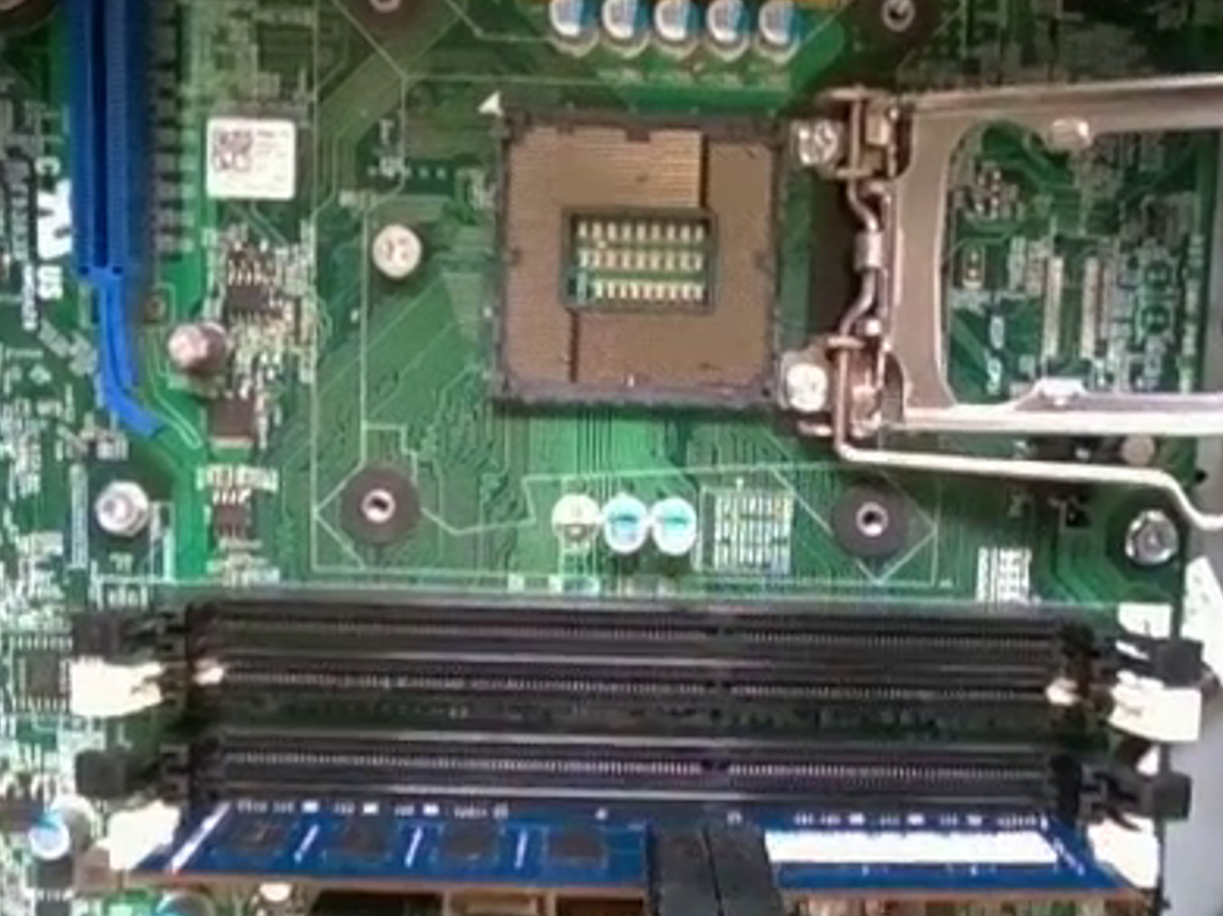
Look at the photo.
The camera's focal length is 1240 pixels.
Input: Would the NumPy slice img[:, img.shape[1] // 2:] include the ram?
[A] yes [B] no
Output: [B]
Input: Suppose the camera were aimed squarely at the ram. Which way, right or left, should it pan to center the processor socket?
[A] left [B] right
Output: [B]
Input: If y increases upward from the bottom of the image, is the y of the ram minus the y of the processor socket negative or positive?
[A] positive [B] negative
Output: [B]
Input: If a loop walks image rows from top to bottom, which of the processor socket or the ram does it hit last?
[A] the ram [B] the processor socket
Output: [A]
